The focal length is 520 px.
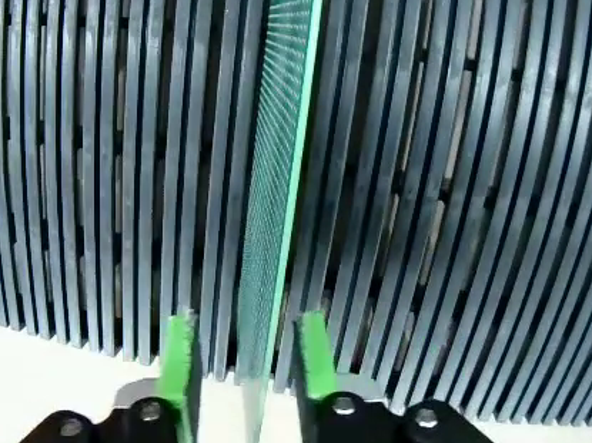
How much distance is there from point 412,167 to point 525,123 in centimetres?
4.0

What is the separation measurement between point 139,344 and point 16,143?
9.0 centimetres

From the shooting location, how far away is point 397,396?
19.2cm

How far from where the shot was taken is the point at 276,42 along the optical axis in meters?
0.133

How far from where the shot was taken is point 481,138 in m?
0.156

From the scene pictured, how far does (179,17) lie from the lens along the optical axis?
149mm

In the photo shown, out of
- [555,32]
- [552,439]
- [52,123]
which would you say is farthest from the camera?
[552,439]

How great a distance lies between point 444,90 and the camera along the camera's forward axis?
15.0cm

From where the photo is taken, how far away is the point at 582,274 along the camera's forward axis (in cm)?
16.6

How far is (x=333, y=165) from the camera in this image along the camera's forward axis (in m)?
0.163

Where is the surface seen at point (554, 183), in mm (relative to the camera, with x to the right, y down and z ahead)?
(85, -12, 156)

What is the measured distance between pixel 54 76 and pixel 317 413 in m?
0.136

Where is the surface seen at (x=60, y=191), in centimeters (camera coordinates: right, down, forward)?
(-8.6, -1.1, 17.5)

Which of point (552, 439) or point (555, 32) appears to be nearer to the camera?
point (555, 32)

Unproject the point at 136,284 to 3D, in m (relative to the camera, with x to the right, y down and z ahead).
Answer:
(-0.059, 0.024, 0.185)

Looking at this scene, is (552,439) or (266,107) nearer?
(266,107)

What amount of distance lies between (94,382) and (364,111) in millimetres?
178

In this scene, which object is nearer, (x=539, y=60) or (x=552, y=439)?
(x=539, y=60)

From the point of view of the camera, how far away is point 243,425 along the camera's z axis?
0.229m

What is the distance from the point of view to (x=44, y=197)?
0.177 metres

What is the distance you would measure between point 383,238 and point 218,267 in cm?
5.8

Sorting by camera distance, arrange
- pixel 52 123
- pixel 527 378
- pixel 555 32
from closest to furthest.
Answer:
pixel 555 32 → pixel 52 123 → pixel 527 378

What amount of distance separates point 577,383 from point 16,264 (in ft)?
0.778
